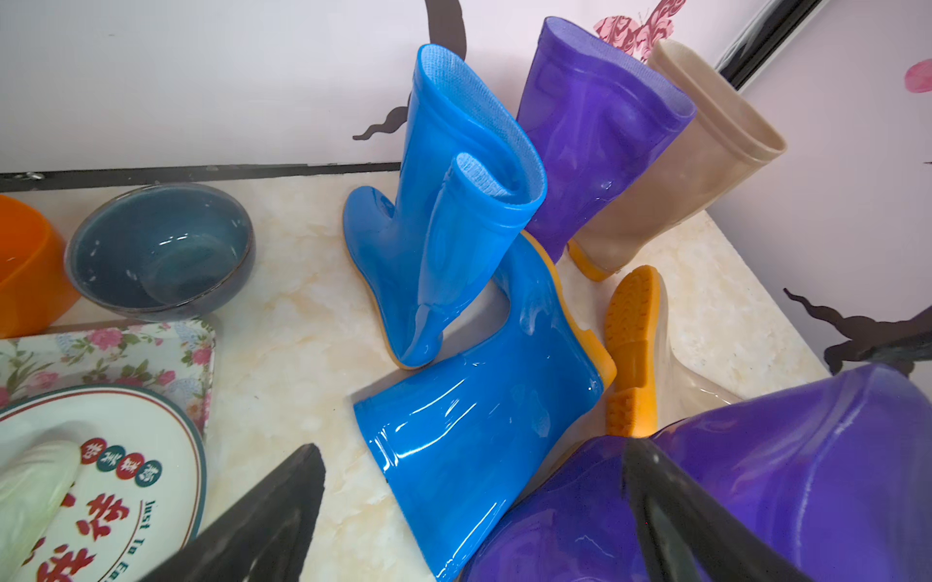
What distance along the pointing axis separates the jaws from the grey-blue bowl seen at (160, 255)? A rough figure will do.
About 25 cm.
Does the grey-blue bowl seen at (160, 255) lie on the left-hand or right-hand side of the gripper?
Left.
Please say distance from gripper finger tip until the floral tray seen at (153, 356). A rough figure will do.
About 38 cm.
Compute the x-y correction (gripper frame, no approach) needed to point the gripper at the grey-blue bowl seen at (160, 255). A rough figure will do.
Left by 33 cm, then down by 5 cm.
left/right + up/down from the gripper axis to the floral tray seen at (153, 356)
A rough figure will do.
Left by 31 cm, then down by 12 cm.
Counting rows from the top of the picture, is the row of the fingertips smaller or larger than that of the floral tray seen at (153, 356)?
Larger.
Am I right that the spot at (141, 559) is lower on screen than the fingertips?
Yes.
